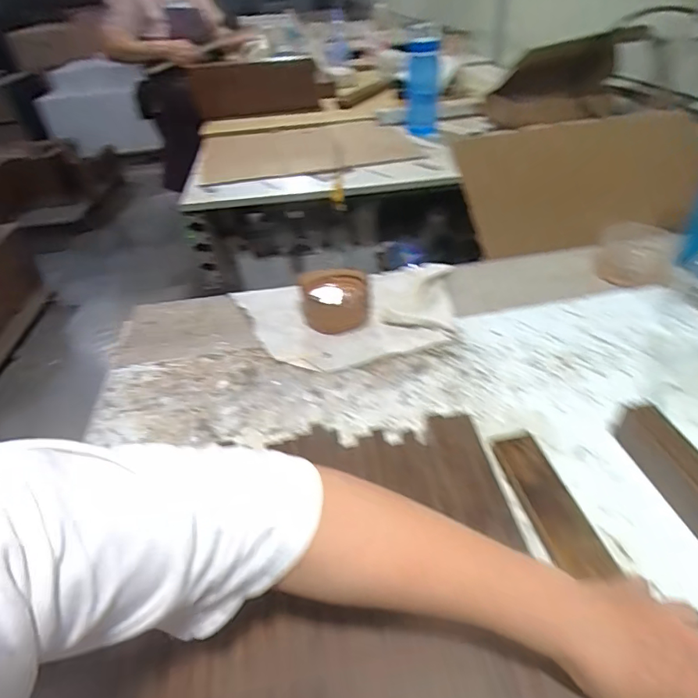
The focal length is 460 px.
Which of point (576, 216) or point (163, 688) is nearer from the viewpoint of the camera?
point (163, 688)

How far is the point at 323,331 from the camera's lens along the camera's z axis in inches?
27.17

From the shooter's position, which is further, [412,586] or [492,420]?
[492,420]

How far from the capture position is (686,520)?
413 millimetres

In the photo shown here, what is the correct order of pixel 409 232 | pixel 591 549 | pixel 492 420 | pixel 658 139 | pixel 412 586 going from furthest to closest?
pixel 409 232, pixel 658 139, pixel 492 420, pixel 591 549, pixel 412 586

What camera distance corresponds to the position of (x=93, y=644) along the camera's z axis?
21.2cm

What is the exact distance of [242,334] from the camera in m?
0.70

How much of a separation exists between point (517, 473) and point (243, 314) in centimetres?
46.8

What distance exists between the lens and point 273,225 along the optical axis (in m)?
1.73

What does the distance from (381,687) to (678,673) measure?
17.9 cm

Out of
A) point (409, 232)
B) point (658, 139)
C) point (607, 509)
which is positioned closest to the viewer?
point (607, 509)

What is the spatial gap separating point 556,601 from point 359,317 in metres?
0.47

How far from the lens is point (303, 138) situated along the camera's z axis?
1.74 metres

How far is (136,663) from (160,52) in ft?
8.48

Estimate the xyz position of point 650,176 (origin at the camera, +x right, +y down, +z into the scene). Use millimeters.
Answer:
(802, -459, 1233)

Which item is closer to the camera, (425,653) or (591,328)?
(425,653)

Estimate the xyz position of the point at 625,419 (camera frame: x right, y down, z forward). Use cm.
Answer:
(28.4, 7.3, 47.8)

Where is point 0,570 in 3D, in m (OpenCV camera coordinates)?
(-0.118, 0.075, 0.157)

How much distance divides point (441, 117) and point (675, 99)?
27.27 inches

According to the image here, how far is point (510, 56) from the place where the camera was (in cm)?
187.7

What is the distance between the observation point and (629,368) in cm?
58.8

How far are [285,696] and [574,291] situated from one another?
68.9 centimetres

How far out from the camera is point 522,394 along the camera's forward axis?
1.853 feet
